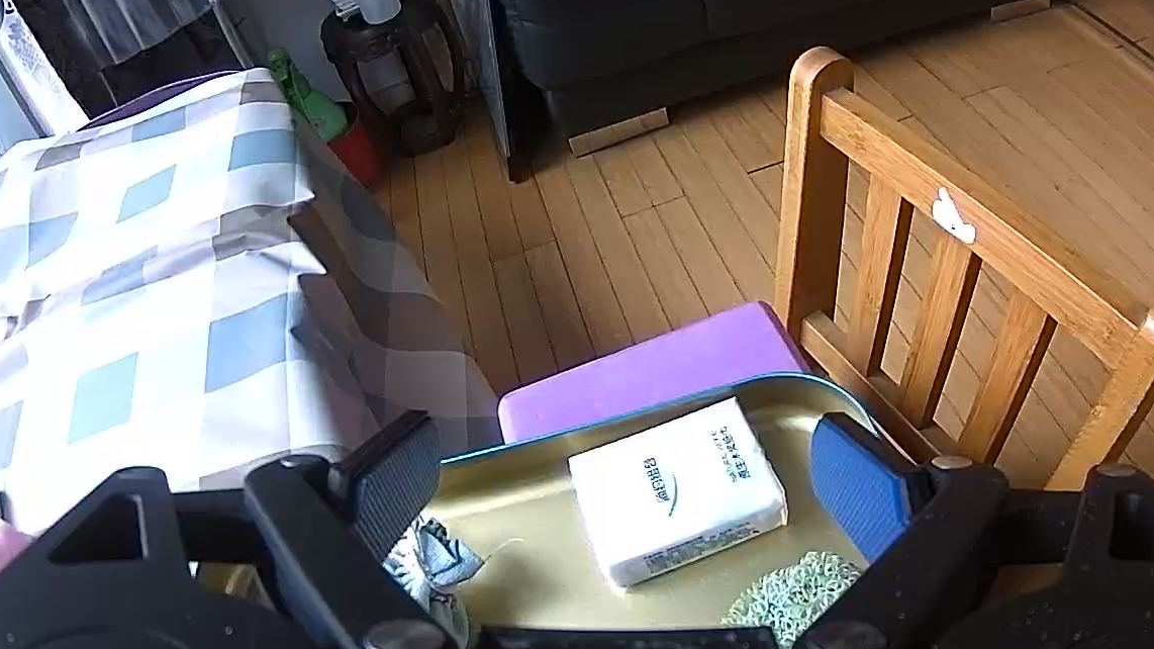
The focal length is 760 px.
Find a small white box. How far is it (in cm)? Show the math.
Location: (663, 497)
Endpoints: (585, 527), (767, 460)
Apparent size = sqrt((767 - 585)^2 + (527 - 460)^2) = 194 px
Actual size ≈ 7.2 cm
Distance from the camera = focal length * actual size / apparent size = 760 * 7.2 / 194 = 28.2 cm
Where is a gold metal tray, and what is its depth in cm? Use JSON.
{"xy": [506, 501], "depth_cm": 30.1}
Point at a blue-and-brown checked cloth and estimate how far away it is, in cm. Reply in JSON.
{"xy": [175, 287], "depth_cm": 45.6}
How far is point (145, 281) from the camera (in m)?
0.463
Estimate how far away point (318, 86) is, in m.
1.152
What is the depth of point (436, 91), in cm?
113.8
